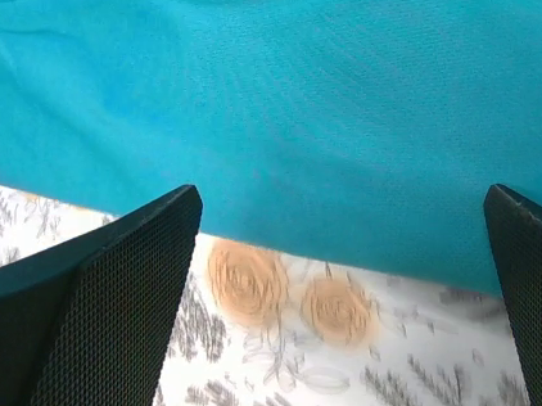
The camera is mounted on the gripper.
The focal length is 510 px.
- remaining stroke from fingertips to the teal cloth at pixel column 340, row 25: 2in
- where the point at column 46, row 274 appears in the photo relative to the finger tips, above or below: below
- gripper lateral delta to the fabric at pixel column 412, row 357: 1in right
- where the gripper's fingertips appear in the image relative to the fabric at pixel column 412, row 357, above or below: above
